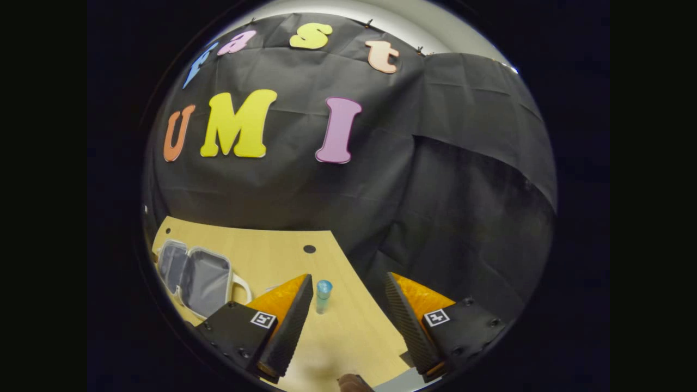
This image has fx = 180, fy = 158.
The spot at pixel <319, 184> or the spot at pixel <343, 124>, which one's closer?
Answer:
spot at pixel <343, 124>
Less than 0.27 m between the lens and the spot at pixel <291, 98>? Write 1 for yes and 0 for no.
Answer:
0
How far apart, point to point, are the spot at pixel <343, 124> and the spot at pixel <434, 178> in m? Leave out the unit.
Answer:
0.505
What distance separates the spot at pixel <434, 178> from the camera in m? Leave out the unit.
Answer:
0.779
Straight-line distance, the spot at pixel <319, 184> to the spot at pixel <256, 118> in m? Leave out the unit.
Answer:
0.428
